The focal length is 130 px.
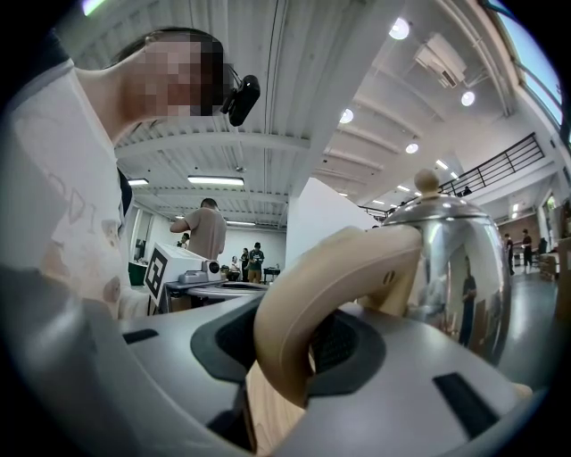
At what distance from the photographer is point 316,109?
4.300 feet

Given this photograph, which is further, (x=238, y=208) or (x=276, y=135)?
(x=238, y=208)

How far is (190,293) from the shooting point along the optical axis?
119 millimetres

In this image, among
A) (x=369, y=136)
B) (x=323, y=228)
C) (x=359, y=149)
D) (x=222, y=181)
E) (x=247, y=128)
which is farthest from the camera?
(x=359, y=149)

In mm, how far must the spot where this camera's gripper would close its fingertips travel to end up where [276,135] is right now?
2165

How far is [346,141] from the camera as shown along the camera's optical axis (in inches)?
199.82

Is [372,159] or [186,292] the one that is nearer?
[186,292]

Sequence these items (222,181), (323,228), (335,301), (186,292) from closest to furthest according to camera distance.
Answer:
(335,301) → (186,292) → (222,181) → (323,228)

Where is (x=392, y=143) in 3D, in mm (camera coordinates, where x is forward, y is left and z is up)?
(4631, -4751, 3920)

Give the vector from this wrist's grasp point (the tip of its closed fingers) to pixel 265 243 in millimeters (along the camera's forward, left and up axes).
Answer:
(5415, 943, -549)

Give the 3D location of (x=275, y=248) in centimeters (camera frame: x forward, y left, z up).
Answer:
(554.2, 54.3, -82.6)

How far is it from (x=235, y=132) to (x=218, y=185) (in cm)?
184.1

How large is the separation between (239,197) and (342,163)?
5.378m

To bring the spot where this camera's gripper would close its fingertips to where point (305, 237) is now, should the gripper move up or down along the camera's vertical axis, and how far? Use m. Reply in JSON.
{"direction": "down", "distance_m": 0.177}

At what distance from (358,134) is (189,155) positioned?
19.611 feet

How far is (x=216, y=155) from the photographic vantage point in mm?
2106

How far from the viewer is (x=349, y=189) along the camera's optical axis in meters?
8.296

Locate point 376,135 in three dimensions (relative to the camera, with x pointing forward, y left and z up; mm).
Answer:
(4462, -3799, 4016)

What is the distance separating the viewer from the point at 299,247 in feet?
10.670

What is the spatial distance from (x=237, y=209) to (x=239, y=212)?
0.220 metres

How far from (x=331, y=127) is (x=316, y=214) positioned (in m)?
2.454

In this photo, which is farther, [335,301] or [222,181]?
[222,181]

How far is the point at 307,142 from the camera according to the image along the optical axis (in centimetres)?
178.3

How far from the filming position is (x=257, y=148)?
201.5 cm

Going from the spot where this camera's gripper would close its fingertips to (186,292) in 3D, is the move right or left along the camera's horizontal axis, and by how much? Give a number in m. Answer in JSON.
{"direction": "left", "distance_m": 0.106}

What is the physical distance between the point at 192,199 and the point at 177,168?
175.3cm

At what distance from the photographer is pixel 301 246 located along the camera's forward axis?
3.281 m
